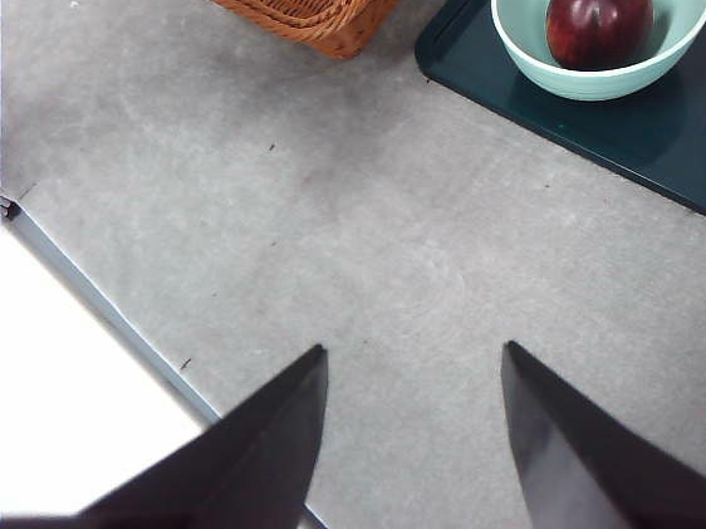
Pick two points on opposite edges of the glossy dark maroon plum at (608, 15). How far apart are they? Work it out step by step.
Actual size ~ 5.9 cm
Opposite edges: (547, 15), (652, 15)
Size in pixels = 652 - 547 = 105 px
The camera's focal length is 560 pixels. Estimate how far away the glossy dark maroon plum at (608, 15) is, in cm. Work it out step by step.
Depth = focal length * actual size / size in pixels = 560 * 5.9 / 105 = 31.5 cm
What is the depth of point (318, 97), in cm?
41.8
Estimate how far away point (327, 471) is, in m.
0.309
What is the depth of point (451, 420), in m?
0.304
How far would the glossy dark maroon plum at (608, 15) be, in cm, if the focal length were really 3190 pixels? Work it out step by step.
Depth = focal length * actual size / size in pixels = 3190 * 5.9 / 105 = 179.2 cm
